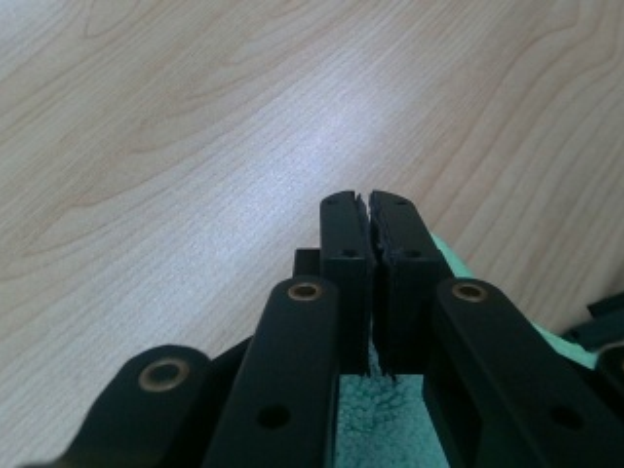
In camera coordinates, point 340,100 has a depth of 7.2in.
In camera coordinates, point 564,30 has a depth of 8.1in.
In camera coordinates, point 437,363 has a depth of 3.1in.
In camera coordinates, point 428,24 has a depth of 7.8in.
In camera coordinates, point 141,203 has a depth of 6.5in.
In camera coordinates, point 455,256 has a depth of 6.7in.
